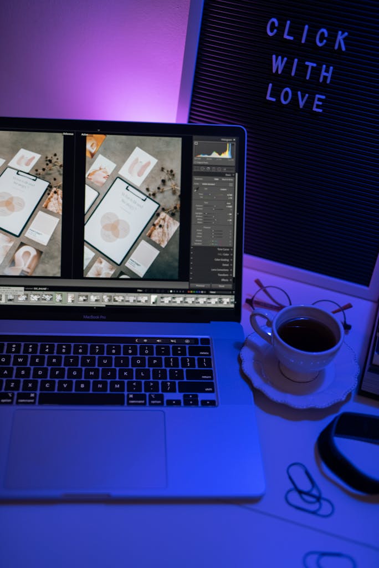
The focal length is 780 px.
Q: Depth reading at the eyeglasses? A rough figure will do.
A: 1022 millimetres.
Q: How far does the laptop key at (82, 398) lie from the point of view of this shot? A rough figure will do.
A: 835 millimetres.
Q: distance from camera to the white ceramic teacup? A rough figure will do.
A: 865 millimetres.
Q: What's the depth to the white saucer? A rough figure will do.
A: 867 millimetres.
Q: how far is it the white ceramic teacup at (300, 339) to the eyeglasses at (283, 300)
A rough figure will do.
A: 161 millimetres.
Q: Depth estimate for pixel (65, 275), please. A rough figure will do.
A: 913 millimetres.
